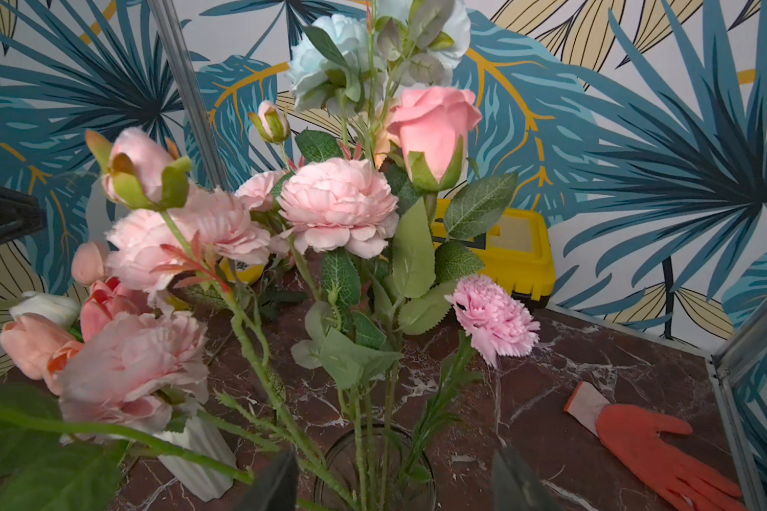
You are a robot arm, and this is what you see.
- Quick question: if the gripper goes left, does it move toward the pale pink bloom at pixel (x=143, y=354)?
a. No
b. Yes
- b.
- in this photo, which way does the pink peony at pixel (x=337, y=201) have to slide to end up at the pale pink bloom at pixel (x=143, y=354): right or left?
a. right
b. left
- b.
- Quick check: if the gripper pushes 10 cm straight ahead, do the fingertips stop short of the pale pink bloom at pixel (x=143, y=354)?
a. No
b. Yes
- a.
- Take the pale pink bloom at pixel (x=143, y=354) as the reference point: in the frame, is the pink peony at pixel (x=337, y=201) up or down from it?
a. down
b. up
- b.
